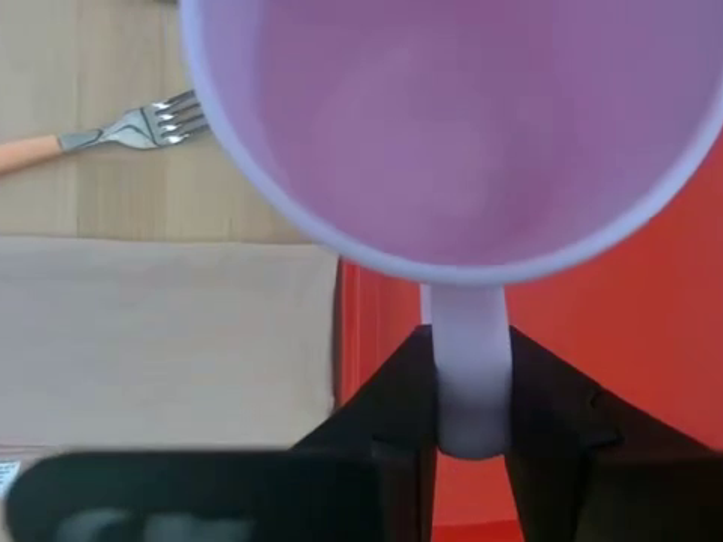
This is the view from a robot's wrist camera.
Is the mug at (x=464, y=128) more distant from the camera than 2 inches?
Yes
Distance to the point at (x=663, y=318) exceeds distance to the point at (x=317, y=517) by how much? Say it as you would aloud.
Eleven inches
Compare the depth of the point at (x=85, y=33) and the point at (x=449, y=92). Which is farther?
The point at (x=85, y=33)
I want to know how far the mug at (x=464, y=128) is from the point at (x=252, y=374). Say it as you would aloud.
Eight inches
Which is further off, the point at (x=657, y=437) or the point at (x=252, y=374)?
The point at (x=252, y=374)
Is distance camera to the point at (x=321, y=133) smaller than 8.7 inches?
Yes
